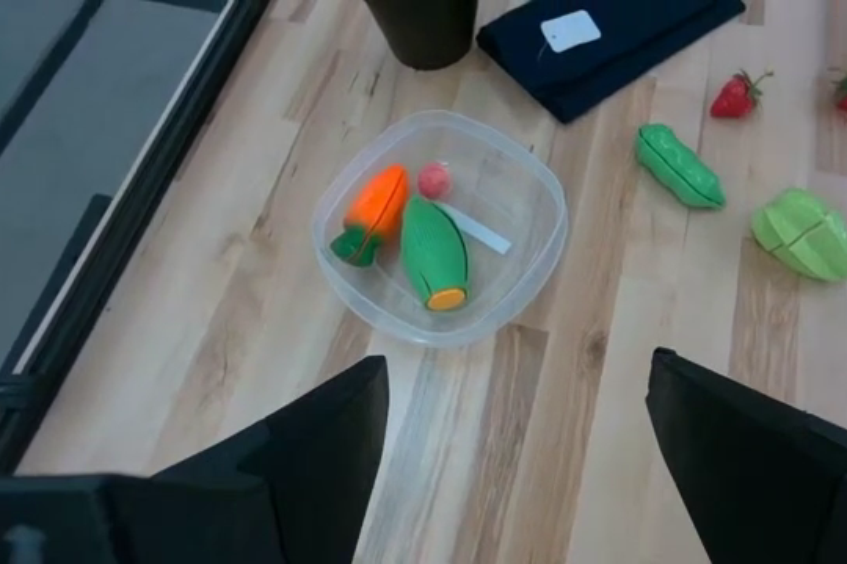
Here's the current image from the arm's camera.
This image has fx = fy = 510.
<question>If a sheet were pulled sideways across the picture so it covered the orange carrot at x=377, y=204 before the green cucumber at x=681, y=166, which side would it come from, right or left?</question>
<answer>left</answer>
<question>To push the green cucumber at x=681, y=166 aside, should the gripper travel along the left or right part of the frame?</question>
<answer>right</answer>
